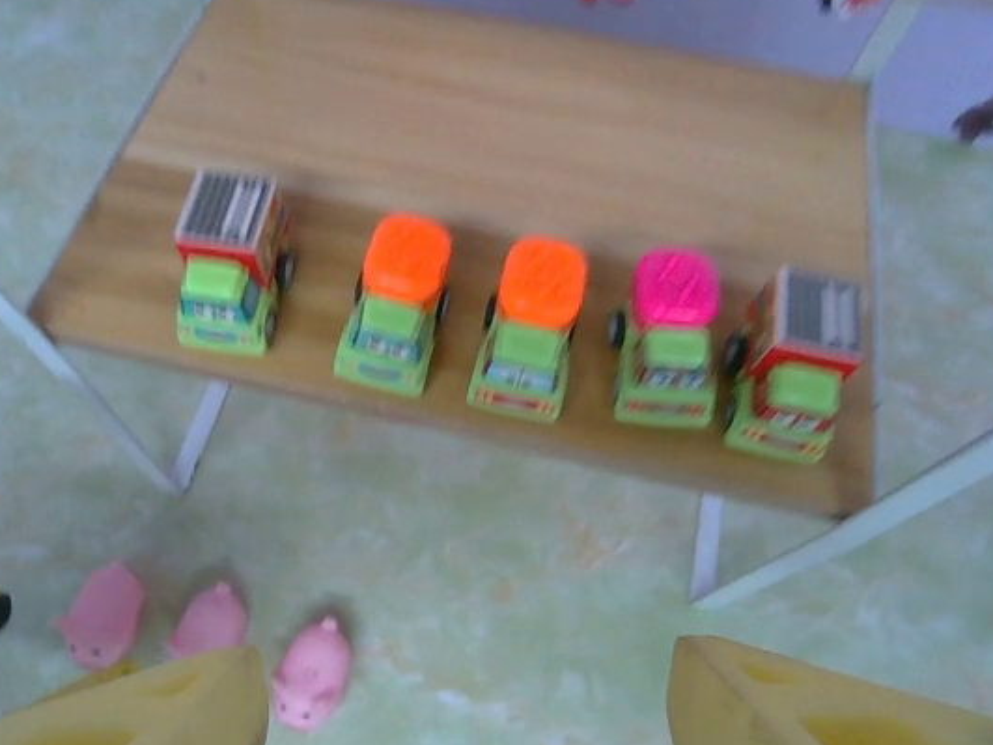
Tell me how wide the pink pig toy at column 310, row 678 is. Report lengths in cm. 3.2 cm.
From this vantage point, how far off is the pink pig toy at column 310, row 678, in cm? 32.8 cm.
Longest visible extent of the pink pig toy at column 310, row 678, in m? 0.046 m.
